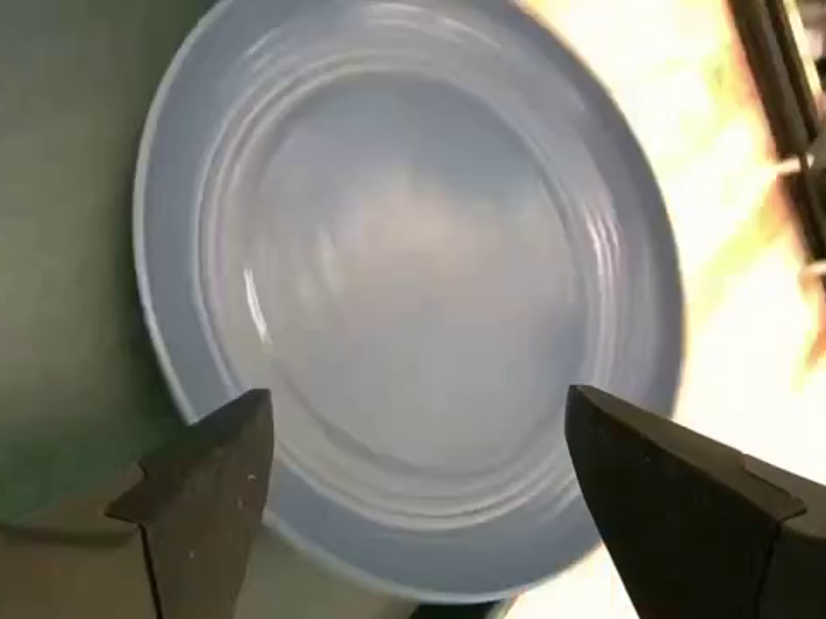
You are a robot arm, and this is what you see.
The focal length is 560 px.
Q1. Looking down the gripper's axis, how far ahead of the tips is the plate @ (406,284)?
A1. about 14.1 cm

